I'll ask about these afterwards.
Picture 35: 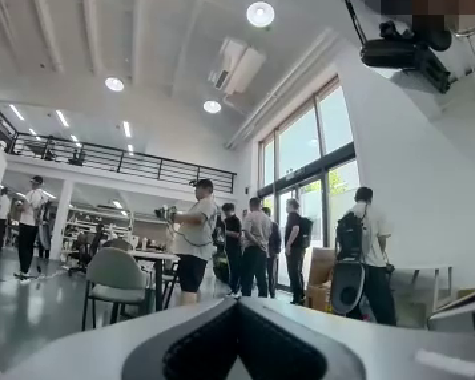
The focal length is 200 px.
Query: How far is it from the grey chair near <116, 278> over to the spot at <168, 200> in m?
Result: 5.41 m
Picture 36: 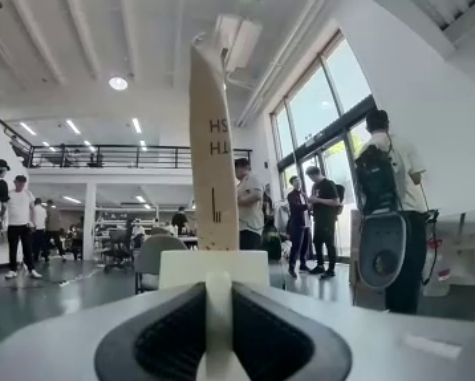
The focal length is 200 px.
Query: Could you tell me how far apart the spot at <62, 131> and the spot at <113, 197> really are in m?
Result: 3.75 m
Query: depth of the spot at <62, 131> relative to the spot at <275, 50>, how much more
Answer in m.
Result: 1.08 m
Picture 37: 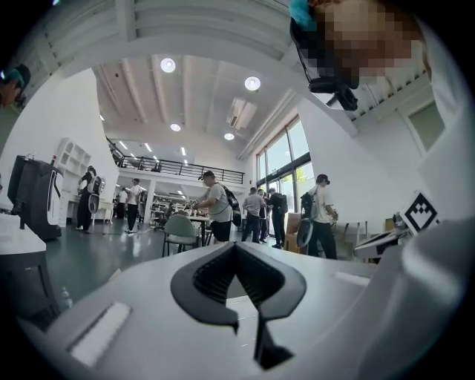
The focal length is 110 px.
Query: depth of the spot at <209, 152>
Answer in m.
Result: 7.32 m
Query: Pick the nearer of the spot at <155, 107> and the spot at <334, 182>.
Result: The spot at <334, 182>
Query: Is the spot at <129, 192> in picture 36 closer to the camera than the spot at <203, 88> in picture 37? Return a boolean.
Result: False
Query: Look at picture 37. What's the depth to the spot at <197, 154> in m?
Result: 7.05 m
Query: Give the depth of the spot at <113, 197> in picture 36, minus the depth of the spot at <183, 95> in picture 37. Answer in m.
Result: 1.66 m
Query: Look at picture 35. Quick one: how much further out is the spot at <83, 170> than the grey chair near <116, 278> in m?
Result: 3.98 m
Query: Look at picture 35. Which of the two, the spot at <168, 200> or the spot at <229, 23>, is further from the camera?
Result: The spot at <168, 200>
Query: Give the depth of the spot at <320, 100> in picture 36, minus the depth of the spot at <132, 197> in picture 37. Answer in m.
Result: 1.62 m
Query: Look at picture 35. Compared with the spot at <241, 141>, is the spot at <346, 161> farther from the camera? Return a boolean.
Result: False
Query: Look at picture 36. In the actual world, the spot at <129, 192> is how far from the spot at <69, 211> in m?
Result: 2.19 m
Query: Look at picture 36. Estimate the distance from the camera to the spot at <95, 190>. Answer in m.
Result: 5.31 m
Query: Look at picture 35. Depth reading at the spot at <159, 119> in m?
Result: 6.97 m
